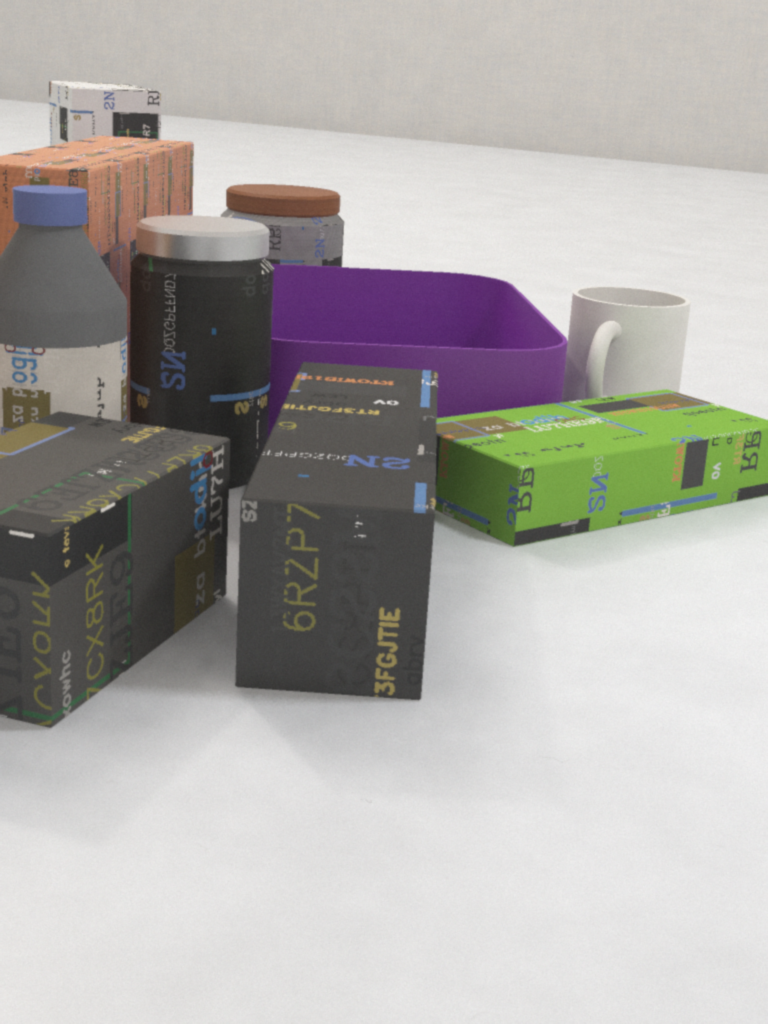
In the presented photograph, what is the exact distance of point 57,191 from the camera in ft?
1.889

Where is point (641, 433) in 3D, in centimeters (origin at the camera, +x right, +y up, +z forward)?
(12.8, 3.9, 69.8)

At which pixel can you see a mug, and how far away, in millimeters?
(624, 342), 821 millimeters

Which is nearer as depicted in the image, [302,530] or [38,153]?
[302,530]

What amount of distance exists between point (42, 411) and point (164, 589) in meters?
0.115

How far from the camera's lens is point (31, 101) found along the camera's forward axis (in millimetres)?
3941

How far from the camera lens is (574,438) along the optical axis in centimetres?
68.1

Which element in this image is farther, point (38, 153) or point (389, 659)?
point (38, 153)

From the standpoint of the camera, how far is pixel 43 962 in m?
0.338

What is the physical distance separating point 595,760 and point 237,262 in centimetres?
31.8

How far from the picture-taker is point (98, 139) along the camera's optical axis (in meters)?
0.813

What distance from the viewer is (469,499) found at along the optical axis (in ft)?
2.171

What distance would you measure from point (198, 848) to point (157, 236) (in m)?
0.350

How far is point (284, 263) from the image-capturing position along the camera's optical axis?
3.246 ft

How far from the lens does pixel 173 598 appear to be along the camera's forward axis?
519 millimetres

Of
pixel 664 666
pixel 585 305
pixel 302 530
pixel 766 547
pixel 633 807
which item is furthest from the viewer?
pixel 585 305

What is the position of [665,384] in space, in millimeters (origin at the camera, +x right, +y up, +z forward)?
(167, 76, 835)

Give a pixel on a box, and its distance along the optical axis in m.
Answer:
[340,536], 0.467 m

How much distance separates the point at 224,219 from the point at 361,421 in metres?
0.183
